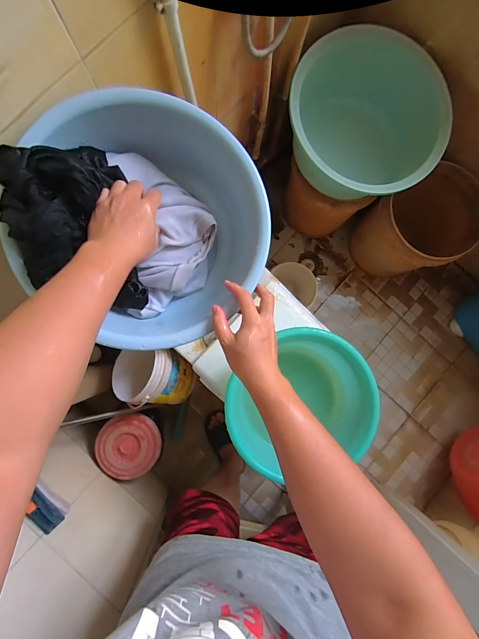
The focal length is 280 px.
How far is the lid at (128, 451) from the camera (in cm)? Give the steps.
Opposite edges: (93, 446), (162, 446)
Physical size ≈ 22.8 cm
Size in the image = 162 − 93 = 69 px
Depth = focal length × physical size ÷ size in the image = 280 × 22.8 ÷ 69 = 92.5 cm
